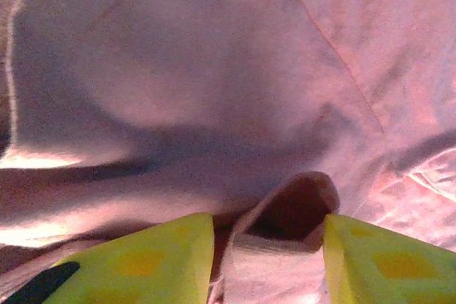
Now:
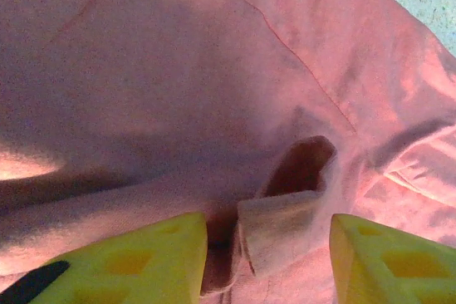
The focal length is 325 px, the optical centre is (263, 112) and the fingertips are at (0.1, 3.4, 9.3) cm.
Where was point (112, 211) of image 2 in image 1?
[127, 197]
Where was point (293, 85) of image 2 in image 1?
[326, 81]
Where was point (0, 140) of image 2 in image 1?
[29, 144]
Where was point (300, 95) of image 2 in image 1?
[331, 92]
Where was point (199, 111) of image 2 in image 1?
[221, 105]
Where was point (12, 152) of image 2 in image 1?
[41, 151]
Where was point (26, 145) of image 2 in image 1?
[52, 142]
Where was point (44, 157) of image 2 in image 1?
[68, 152]
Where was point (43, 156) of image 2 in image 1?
[67, 152]
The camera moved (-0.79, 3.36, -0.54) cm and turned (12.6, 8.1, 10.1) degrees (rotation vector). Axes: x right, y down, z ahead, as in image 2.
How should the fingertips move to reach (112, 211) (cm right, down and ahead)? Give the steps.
Same point in image 1: (127, 197)
Lens distortion: small
With the camera's turn undone = (127, 197) rotated by (-12.6, -8.1, -10.1) degrees = (79, 322)
Shift in y = 322 − 211 = 111 px
Pixels from centre = 322 − 112 = 210 px
Depth = (focal length × move down − pixels from centre × move ahead) / shift = (325 × 3.36 − 210 × (-0.54)) / 111 = (1092 − (-113.4)) / 111 = 1205.4 / 111 = 10.9 cm
Right of the camera = (x − centre x) × depth / focal length = (112 − 263) × 10.9 / 325 = -5.1 cm
Down from the camera = (y − centre y) × depth / focal length = (211 − 112) × 10.9 / 325 = 3.3 cm
Offset = (right, down, depth) − fingertips = (-5.1, 3.3, 10.9) − (0.1, 3.4, 9.3) = (-5.2, -0.1, 1.6) cm
Between the fingers? no
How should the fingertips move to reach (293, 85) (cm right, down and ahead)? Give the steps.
Same point in image 1: (326, 81)
Lens distortion: small
With the camera's turn undone = (326, 81) rotated by (-12.6, -8.1, -10.1) degrees = (279, 146)
Shift in y = 146 − 85 = 61 px
Pixels from centre = 146 − 112 = 34 px
Depth = (focal length × move down − pixels from centre × move ahead) / shift = (325 × 3.36 − 34 × (-0.54)) / 61 = (1092 − (-18.36)) / 61 = 1110.36 / 61 = 18.2 cm
Right of the camera = (x − centre x) × depth / focal length = (293 − 263) × 18.2 / 325 = 1.7 cm
Down from the camera = (y − centre y) × depth / focal length = (85 − 112) × 18.2 / 325 = -1.5 cm
Offset = (right, down, depth) − fingertips = (1.7, -1.5, 18.2) − (0.1, 3.4, 9.3) = (1.6, -4.9, 8.9) cm
Between the fingers? no
